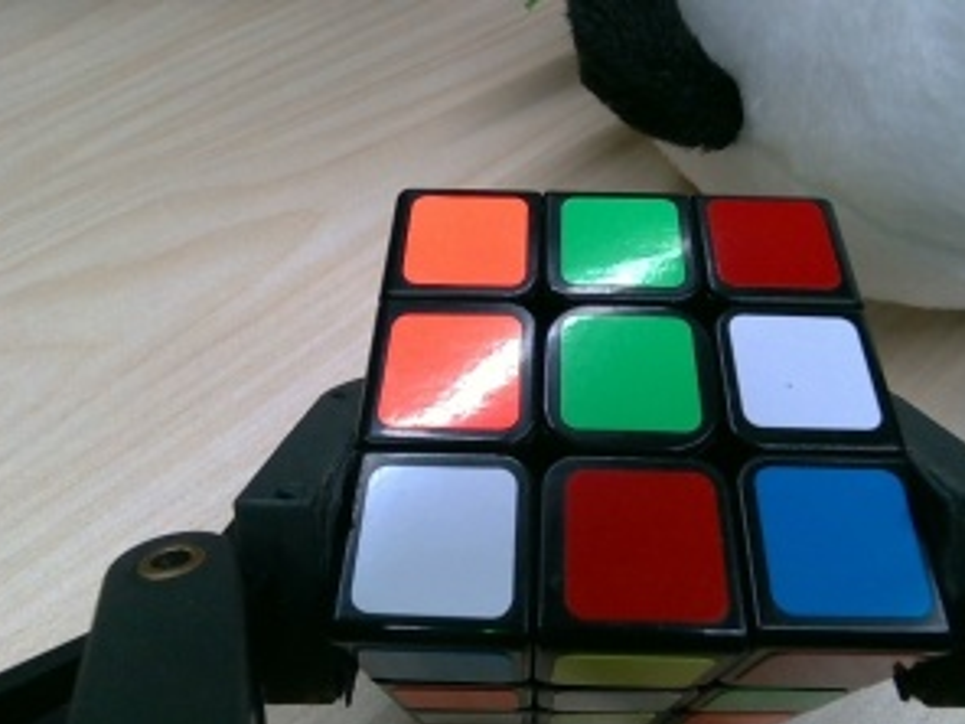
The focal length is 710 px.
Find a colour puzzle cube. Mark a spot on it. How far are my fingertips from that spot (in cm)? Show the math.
Where the fingertips would meet: pixel (601, 438), depth: about 11.4 cm
Colour puzzle cube: pixel (634, 556), depth: about 6.0 cm
Ahead = object depth - fingertip depth = 6.0 - 11.4 = -5.4 cm
Right of the fingertips: about -0.2 cm
Down from the fingertips: about 0.6 cm
Distance = sqrt(ahead^2 + right^2 + down^2) = sqrt((-5.4)^2 + (-0.2)^2 + 0.6^2) = 5.4 cm
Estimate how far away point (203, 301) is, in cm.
15.1
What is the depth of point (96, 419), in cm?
13.6
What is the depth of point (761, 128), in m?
0.112
